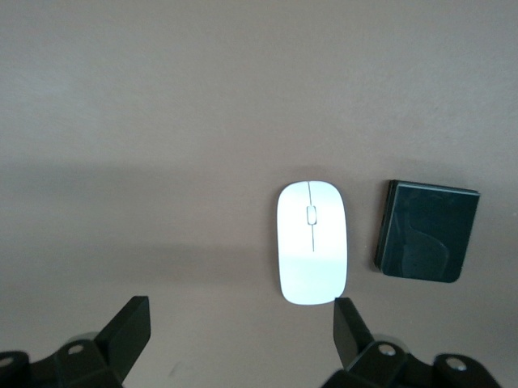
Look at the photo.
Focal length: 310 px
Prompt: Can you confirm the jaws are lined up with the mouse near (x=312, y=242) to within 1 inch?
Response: nope

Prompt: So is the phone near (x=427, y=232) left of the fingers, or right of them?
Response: right

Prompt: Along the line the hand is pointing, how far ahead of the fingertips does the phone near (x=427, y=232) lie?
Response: 0.109 metres

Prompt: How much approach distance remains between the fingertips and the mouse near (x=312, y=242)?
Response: 0.096 metres

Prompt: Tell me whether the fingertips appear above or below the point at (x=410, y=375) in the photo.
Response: above

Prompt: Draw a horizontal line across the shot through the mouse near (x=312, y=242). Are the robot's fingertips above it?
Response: nope

